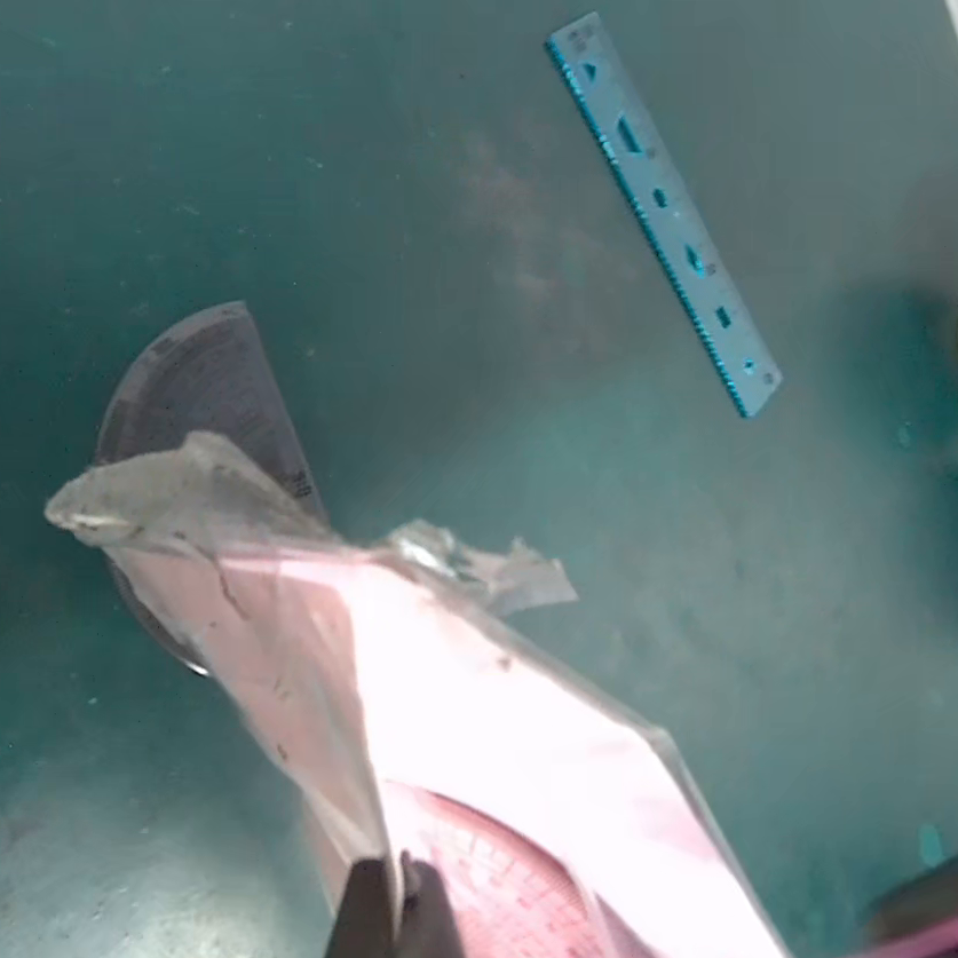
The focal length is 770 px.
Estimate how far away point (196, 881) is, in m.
0.18
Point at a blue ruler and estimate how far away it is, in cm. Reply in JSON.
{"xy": [583, 48], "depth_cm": 28.9}
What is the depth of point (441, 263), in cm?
24.2
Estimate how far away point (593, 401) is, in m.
0.27
